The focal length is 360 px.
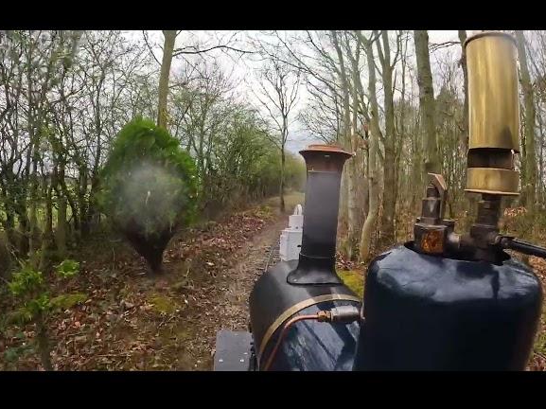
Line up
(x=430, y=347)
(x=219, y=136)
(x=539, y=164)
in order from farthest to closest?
(x=219, y=136), (x=539, y=164), (x=430, y=347)

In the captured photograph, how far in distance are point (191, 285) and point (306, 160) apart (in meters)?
2.34

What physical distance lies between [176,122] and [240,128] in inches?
67.8

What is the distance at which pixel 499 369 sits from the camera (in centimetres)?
57

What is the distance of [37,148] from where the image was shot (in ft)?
8.83

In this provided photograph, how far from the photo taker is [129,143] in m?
2.93

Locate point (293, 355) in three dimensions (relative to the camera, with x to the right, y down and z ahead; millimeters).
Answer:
(64, 462, 1094)

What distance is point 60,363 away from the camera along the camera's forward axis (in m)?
2.26

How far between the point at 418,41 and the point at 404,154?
4280 millimetres

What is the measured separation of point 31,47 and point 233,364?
2.53m

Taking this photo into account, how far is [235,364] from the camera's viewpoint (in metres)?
1.95

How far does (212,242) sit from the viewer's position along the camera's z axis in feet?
15.1

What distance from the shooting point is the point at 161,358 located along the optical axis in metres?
2.53

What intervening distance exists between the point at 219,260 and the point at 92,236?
56.0 inches

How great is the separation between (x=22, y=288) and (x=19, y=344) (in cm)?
46

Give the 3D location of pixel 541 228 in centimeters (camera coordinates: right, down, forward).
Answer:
(246, 22, 323)

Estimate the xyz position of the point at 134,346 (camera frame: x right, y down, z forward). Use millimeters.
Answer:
(-983, 1007, 2554)

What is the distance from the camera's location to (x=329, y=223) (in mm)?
1576

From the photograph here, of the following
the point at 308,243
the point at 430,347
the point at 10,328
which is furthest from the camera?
the point at 10,328

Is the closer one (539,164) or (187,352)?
(187,352)

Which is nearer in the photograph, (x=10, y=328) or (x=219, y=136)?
(x=10, y=328)

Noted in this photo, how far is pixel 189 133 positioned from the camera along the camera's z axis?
15.5 ft

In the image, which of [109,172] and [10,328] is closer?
[10,328]
